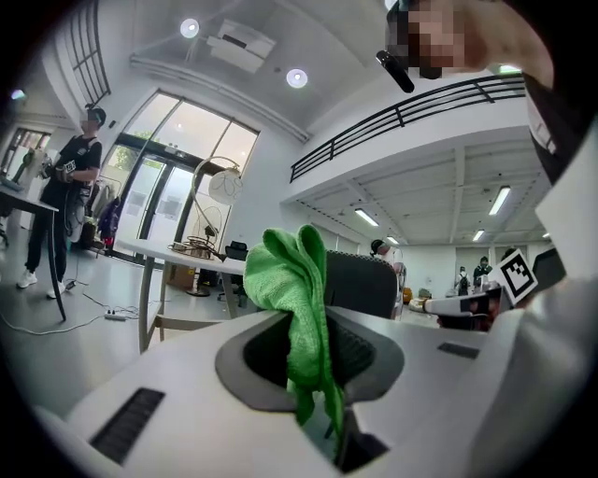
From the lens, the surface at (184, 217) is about 264.5 cm away.
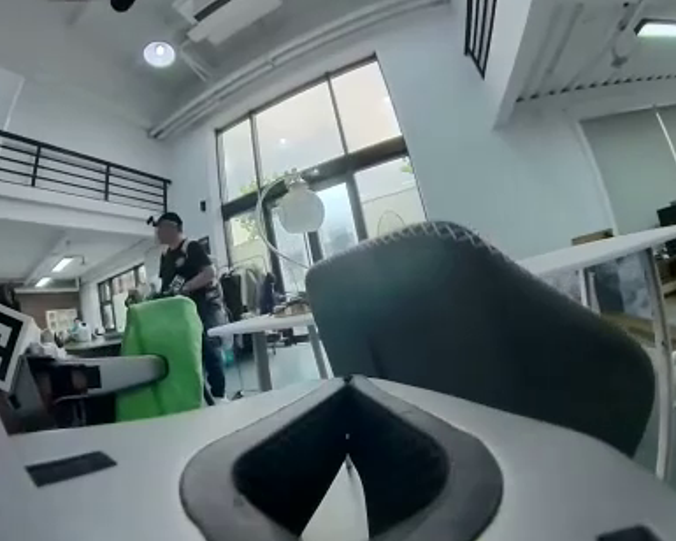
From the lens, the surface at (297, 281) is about 428.7 cm away.
